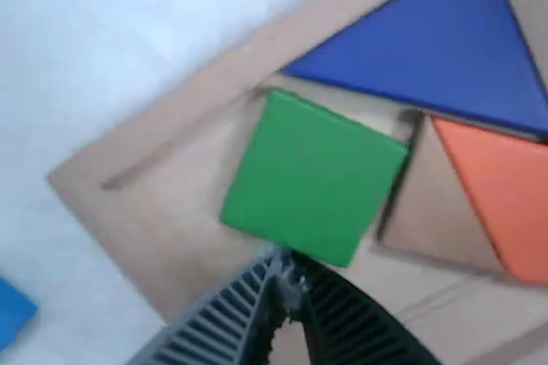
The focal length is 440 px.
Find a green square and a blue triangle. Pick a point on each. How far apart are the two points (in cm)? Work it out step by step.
Green square: at (313, 176), depth ≈ 10.8 cm
Blue triangle: at (440, 47), depth ≈ 9.9 cm
Offset in the image plane ≈ 4.0 cm
Depth offset = 10.8 − 9.9 = 0.9 cm
Straight-line distance = √(offset in the image plane² + depth offset²) = √(4.0² + 0.9²) = 4.1 cm
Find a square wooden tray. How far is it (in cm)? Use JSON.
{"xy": [148, 137], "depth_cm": 10.9}
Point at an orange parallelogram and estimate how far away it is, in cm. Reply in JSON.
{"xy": [533, 209], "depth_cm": 11.0}
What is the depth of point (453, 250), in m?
0.113
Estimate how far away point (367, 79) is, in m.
0.101
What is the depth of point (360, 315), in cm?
9.8
